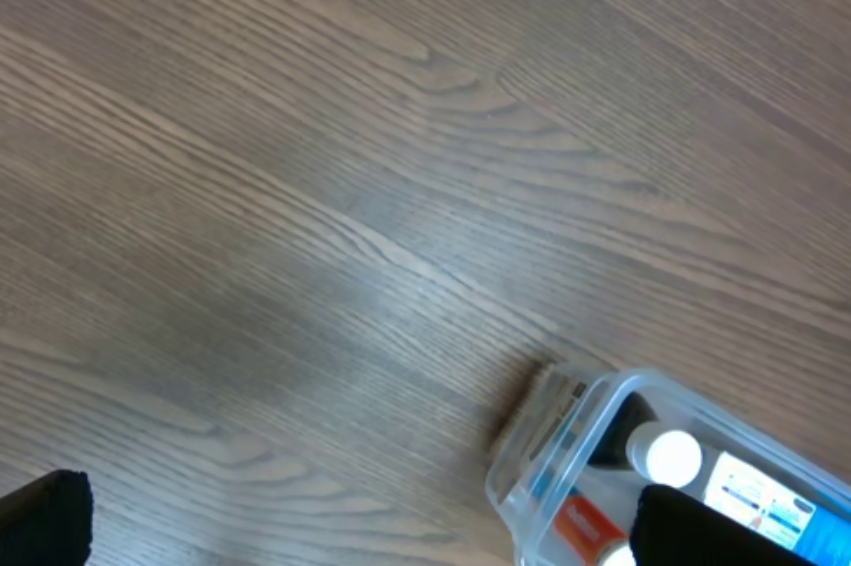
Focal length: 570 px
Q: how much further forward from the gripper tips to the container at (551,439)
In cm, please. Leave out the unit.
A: 19.5
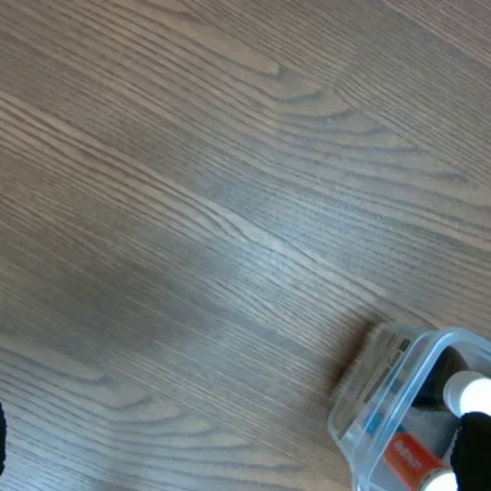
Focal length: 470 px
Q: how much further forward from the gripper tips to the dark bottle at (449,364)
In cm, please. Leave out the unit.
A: 18.9
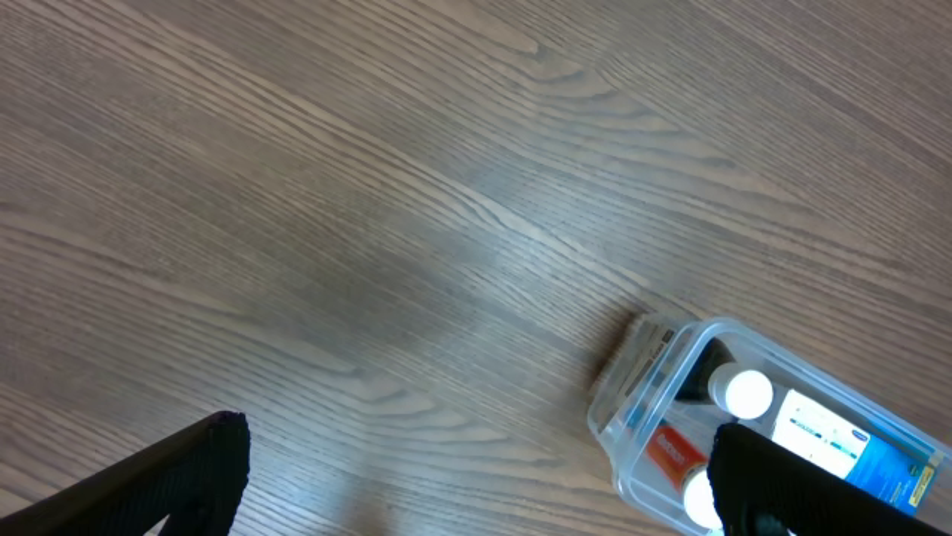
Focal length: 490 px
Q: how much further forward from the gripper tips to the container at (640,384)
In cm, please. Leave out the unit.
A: 19.3
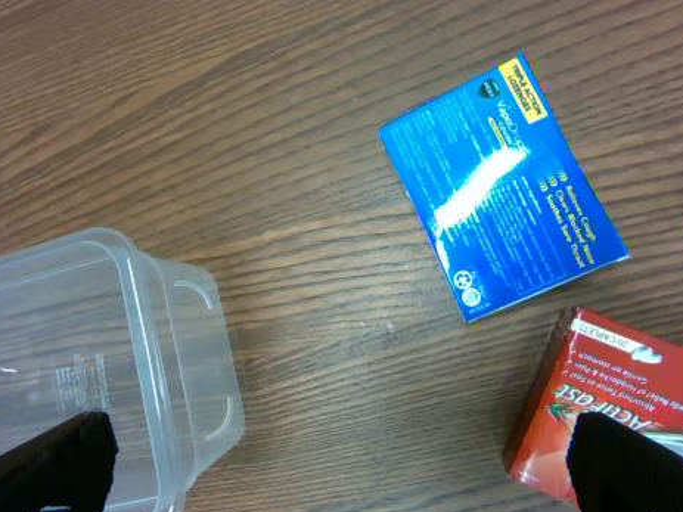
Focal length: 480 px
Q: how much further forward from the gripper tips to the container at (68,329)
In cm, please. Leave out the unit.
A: 20.2
